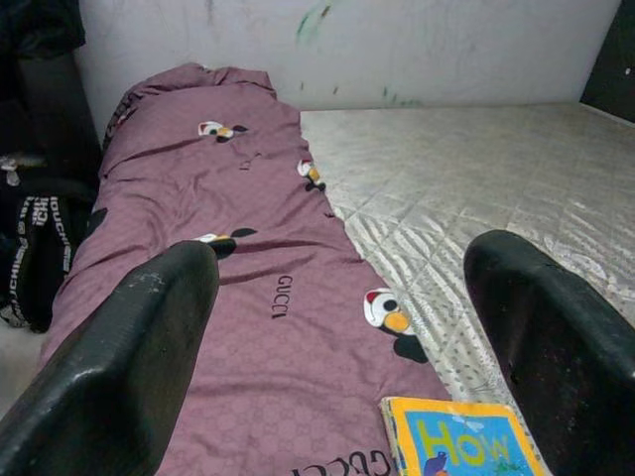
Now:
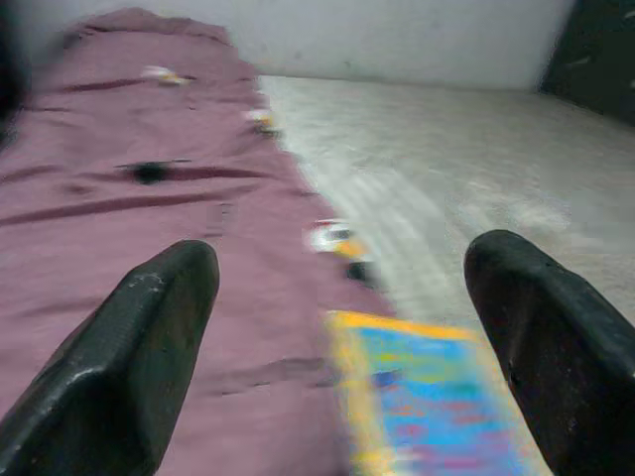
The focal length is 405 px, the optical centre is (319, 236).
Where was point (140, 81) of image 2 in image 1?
[196, 141]
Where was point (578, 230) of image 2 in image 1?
[615, 281]
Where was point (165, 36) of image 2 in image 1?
[213, 88]
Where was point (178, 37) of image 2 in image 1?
[225, 87]
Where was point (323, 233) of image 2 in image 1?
[371, 305]
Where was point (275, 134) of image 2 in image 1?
[320, 188]
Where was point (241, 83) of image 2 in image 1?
[285, 131]
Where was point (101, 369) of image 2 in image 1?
on the gripper
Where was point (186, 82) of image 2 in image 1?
[236, 137]
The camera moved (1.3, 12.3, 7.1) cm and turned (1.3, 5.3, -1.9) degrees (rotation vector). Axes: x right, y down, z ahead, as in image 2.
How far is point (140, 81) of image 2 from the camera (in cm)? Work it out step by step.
In image 1: (196, 141)
Lens distortion: small
With the camera's turn undone = (196, 141) rotated by (-1.3, -5.3, 1.9) degrees = (158, 143)
Disparity in y = 143 − 81 = 62 px
Pixels from centre = 143 − 236 = -93 px
Depth = (focal length × move down − pixels from centre × move ahead) / disparity = (405 × 12.3 − (-93) × 7.1) / 62 = (4981.5 − (-660.3)) / 62 = 5641.8 / 62 = 91.0 cm
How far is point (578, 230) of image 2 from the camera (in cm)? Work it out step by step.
In image 1: (615, 281)
Lens distortion: small
With the camera's turn undone = (615, 281) rotated by (-1.3, -5.3, 1.9) degrees = (560, 296)
Disparity in y = 296 − 230 = 66 px
Pixels from centre = 296 − 236 = 60 px
Depth = (focal length × move down − pixels from centre × move ahead) / disparity = (405 × 12.3 − 60 × 7.1) / 66 = (4981.5 − 426) / 66 = 4555.5 / 66 = 69.0 cm
